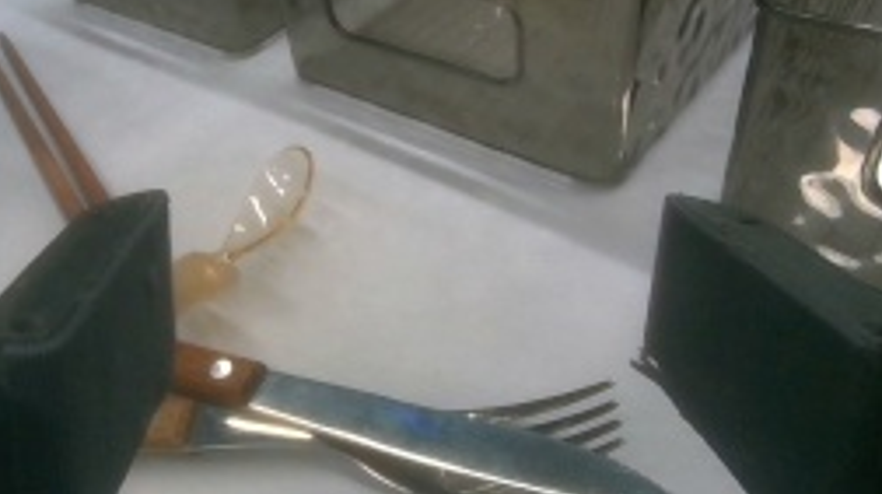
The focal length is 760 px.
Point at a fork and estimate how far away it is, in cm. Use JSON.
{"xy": [197, 425], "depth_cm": 19.3}
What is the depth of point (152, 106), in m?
0.334
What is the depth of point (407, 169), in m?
0.276
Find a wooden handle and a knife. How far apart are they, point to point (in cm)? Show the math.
Wooden handle: pixel (215, 376), depth ≈ 20.0 cm
Knife: pixel (449, 443), depth ≈ 18.0 cm
Difference across the image ≈ 6.0 cm
Depth difference = 20.0 − 18.0 = 2.0 cm
Straight-line distance = √(difference across the image² + depth difference²) = √(6.0² + 2.0²) = 6.3 cm
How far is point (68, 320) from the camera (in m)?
0.070
